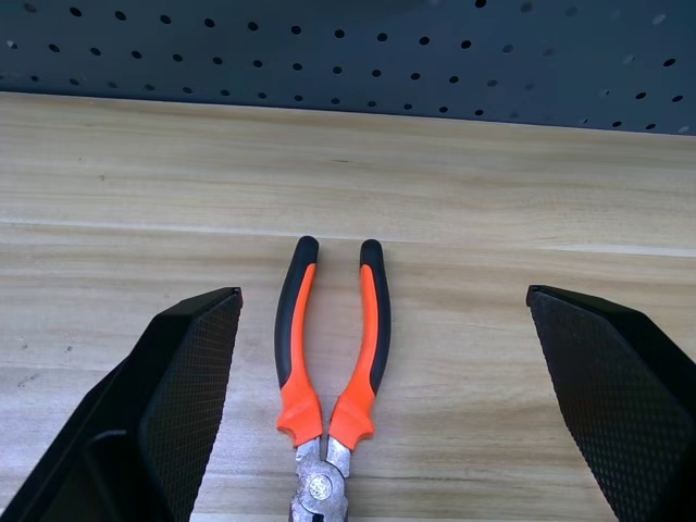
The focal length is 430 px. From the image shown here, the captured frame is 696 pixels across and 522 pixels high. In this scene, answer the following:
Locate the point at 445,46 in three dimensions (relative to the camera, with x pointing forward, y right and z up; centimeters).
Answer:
(26.2, 6.3, 13.2)

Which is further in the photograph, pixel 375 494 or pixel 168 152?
pixel 168 152

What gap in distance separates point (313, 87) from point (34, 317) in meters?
0.212

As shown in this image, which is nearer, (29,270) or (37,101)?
(29,270)

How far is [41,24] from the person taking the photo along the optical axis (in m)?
0.253

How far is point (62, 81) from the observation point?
28.2cm

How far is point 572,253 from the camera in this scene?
250 mm

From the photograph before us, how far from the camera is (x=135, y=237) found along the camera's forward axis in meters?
0.238

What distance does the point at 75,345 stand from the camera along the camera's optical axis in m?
0.207

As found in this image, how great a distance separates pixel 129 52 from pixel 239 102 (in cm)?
7.2

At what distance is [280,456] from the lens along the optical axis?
0.619ft

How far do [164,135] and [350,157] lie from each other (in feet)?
0.398

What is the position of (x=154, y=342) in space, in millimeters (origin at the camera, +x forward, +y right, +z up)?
(70, -31, -13)

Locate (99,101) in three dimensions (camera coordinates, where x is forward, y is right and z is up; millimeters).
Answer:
(285, -163, 107)

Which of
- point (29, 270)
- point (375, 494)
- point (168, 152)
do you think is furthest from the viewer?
point (168, 152)

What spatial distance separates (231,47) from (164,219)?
0.115 m

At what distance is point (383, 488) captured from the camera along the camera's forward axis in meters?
0.184

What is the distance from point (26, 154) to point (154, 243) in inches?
4.27

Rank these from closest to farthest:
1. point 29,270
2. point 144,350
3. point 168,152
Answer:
point 144,350, point 29,270, point 168,152

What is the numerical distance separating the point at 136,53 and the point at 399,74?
0.170 m

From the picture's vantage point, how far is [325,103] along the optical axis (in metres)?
0.299

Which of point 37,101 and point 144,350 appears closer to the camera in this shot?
point 144,350

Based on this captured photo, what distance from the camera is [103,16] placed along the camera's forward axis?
0.250 meters
